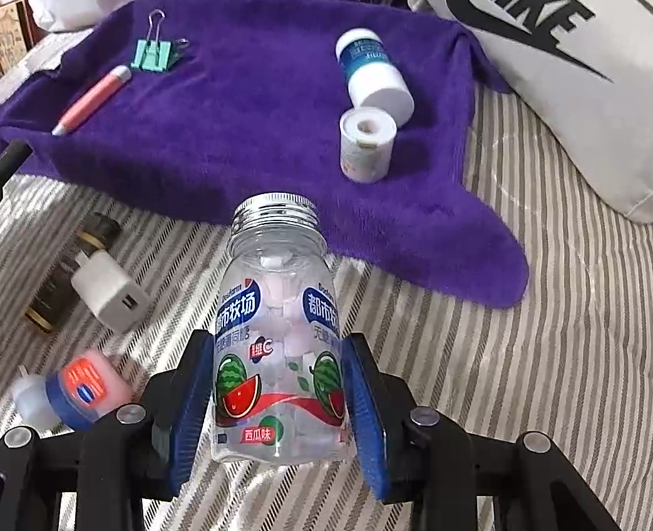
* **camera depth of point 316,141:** 22.6 cm
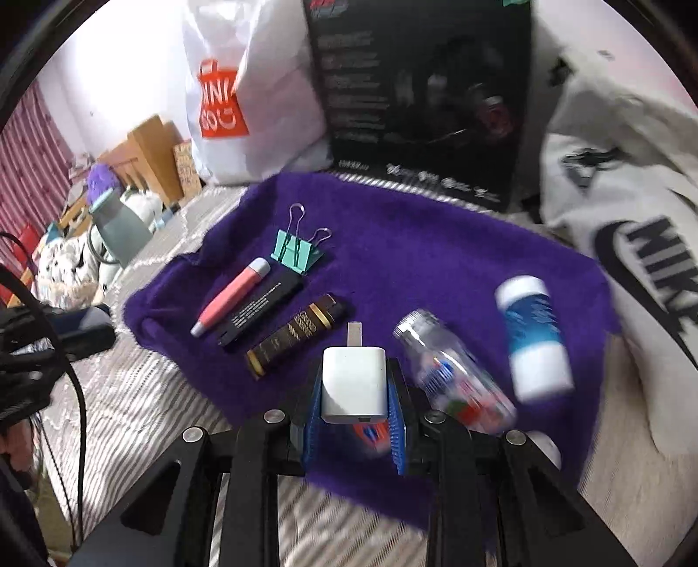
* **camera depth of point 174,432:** 15.5 cm
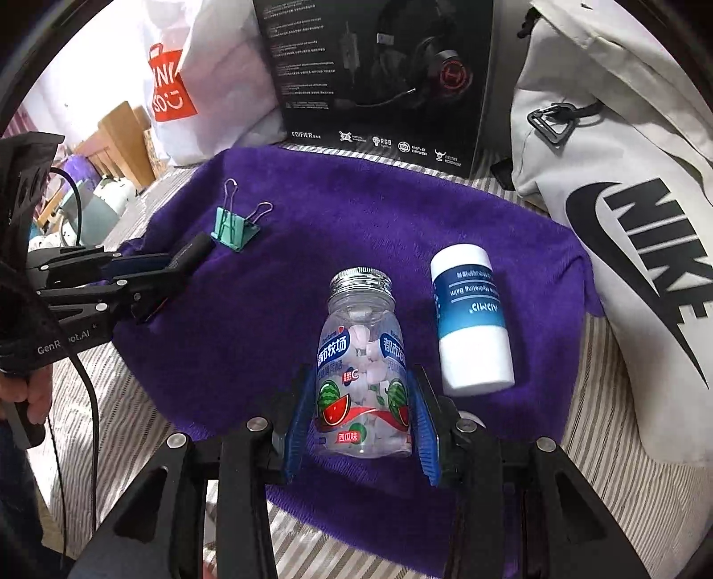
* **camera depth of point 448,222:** 17.7 cm
